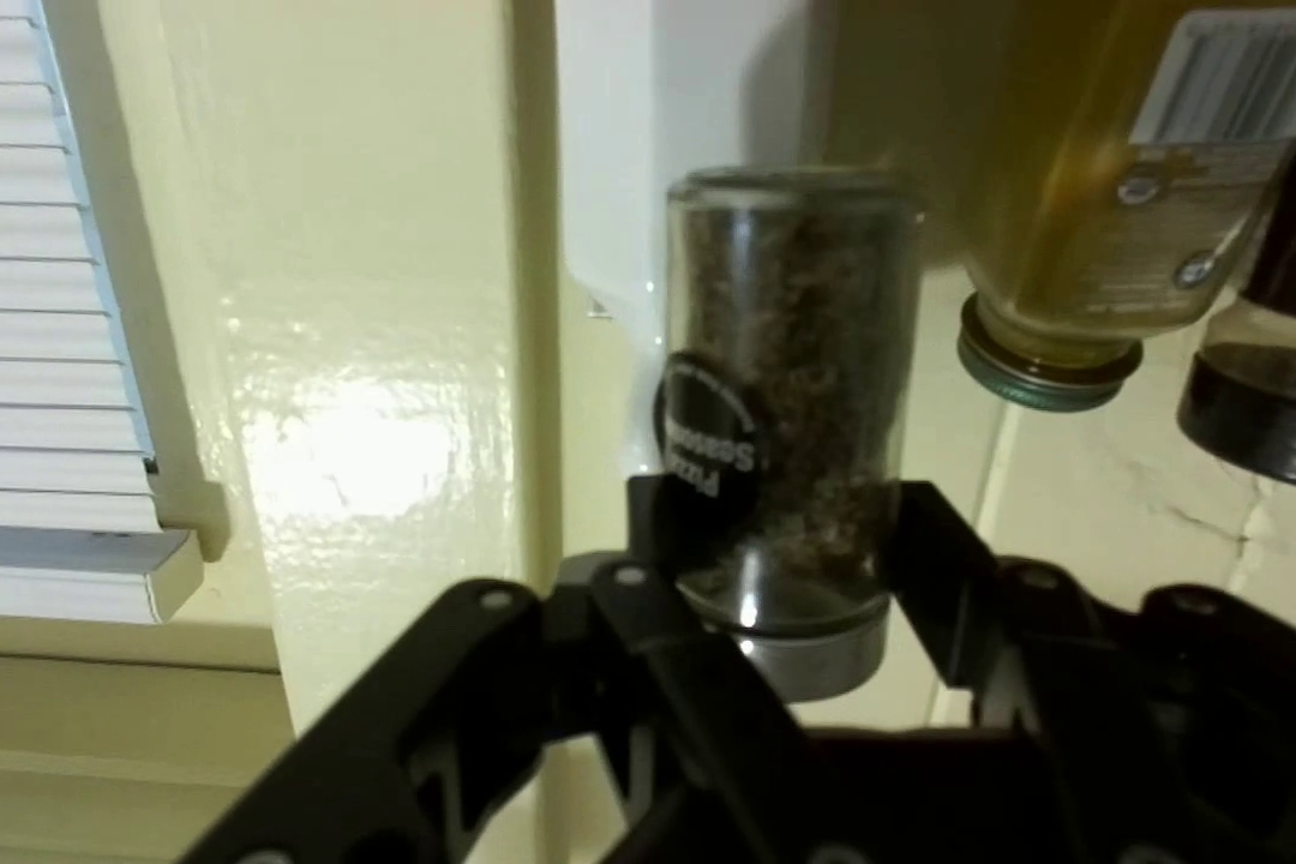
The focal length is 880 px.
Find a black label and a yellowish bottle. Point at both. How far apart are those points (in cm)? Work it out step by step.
Black label: pixel (708, 424), depth ≈ 14.0 cm
Yellowish bottle: pixel (1156, 94), depth ≈ 15.9 cm
Difference in the image plane ≈ 10.2 cm
Depth difference = 15.9 - 14.0 = 1.9 cm
Total distance = √(difference in the image plane² + depth difference²) = √(10.2² + 1.9²) = 10.4 cm
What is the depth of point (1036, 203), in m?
0.18
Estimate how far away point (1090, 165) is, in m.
0.17
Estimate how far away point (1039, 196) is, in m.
0.18
